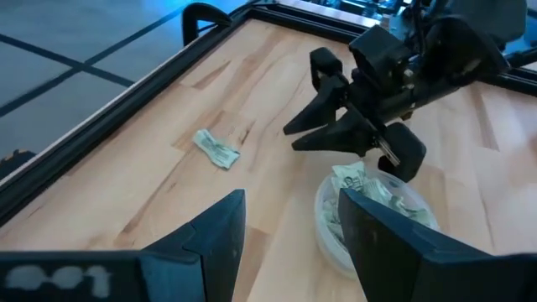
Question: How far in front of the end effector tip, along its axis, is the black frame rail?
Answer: The gripper's remaining advance to be level with the black frame rail is 5.5 inches.

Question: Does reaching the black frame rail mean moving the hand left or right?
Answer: From the hand's current position, the black frame rail is to the left.

